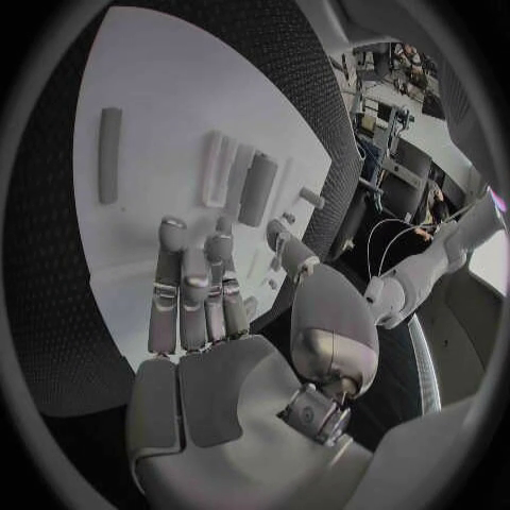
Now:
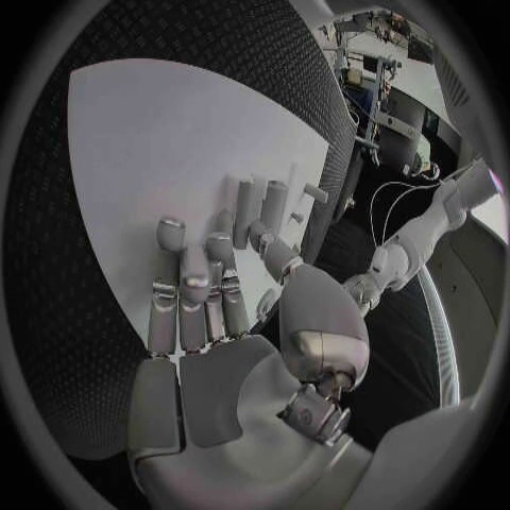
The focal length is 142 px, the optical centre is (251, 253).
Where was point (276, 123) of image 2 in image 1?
[276, 109]
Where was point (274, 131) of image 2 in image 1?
[273, 115]
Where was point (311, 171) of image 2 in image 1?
[310, 178]
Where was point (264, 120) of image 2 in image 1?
[264, 100]
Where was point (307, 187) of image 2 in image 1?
[304, 191]
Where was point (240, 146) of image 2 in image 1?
[237, 111]
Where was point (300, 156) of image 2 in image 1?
[299, 155]
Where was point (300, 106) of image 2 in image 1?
[303, 108]
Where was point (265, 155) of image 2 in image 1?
[261, 133]
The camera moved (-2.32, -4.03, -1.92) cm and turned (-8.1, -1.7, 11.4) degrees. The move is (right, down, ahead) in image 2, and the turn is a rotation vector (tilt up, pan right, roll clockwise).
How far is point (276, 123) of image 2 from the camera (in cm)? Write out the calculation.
Same point in image 1: (276, 109)
Lens distortion: too large to triangulate
Depth by eye: about 12.8 cm
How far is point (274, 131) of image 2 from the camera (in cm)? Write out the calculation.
Same point in image 1: (273, 115)
Lens distortion: too large to triangulate
Depth by eye: about 13.1 cm
